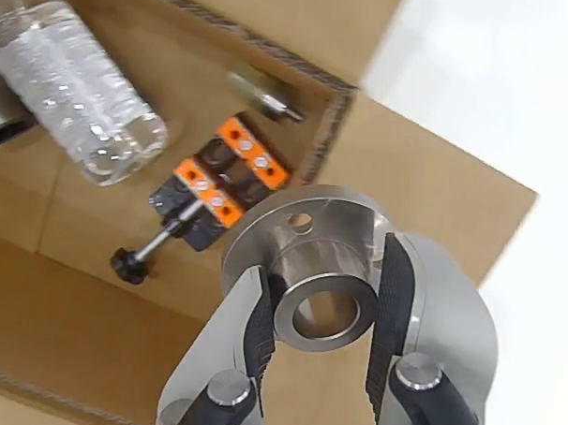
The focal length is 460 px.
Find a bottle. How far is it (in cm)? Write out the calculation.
Location: (18, 19)
Opposite edges: (9, 85), (82, 22)
Size in pixels = sqrt((82 - 9)**2 + (85 - 22)**2) = 96 px
Actual size ~ 6.5 cm
Depth = focal length * actual size / size in pixels = 460 * 6.5 / 96 = 31.1 cm
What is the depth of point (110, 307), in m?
0.373
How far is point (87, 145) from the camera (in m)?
0.317
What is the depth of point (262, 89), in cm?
34.4
